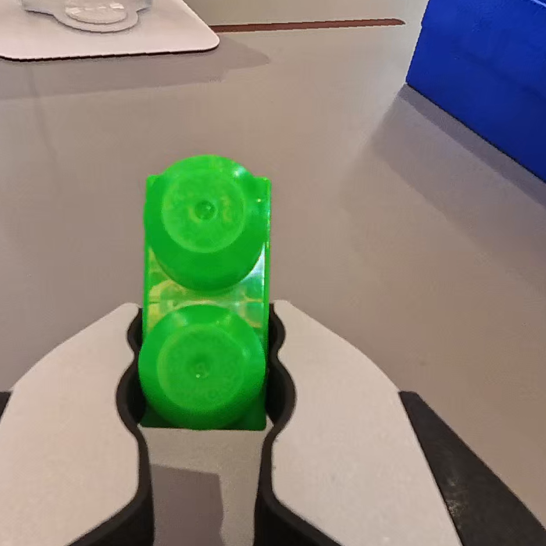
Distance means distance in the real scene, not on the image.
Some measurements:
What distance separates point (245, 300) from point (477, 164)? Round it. Approximately 39 cm.
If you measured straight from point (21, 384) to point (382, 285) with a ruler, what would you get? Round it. Approximately 25 cm.
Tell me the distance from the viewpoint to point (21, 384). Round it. Approximately 9 cm.
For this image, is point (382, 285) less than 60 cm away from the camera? Yes.
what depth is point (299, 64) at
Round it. Approximately 53 cm.
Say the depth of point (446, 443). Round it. Approximately 8 cm.
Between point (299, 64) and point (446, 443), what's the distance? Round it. Approximately 50 cm.
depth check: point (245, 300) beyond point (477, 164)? No.
